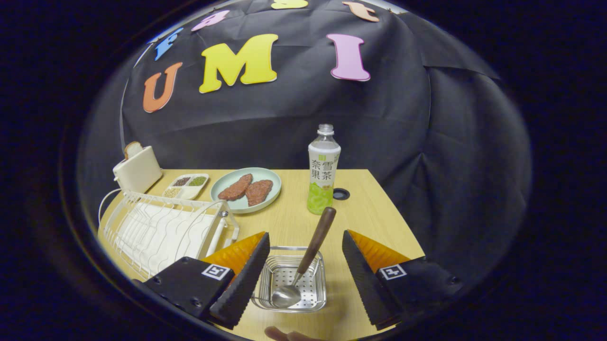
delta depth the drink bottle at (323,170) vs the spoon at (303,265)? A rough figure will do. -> My estimate is 5 inches.
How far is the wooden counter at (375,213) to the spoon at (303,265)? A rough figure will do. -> Approximately 10 inches.
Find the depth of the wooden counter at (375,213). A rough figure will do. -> Roughly 13 inches.
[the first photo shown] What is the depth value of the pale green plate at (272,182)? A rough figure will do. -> 17 inches.
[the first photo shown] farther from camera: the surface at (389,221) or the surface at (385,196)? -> Looks like the surface at (385,196).
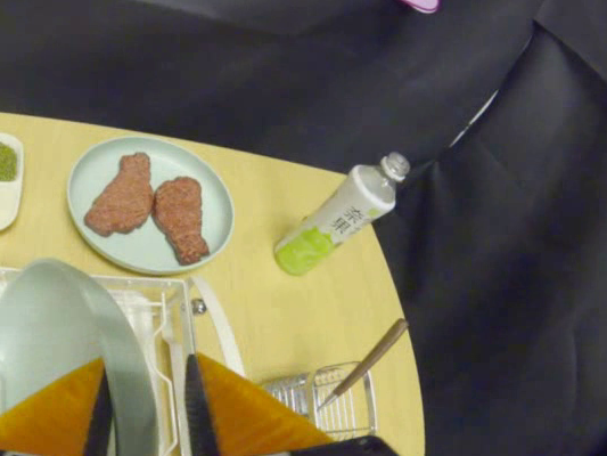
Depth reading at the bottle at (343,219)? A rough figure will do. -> 16 inches or so.
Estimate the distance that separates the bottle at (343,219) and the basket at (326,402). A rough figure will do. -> About 9 inches, straight-line.
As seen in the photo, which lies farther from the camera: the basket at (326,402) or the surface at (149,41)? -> That would be the surface at (149,41).
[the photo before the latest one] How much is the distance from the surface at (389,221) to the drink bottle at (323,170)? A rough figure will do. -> My estimate is 8 inches.
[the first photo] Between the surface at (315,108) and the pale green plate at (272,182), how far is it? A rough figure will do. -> roughly 14 inches
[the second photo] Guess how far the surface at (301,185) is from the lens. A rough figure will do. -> The camera is 24 inches from the surface at (301,185).
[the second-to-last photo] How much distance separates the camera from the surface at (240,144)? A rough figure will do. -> That's 22 inches.
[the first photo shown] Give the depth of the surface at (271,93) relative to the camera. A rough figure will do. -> Roughly 19 inches from the viewpoint.
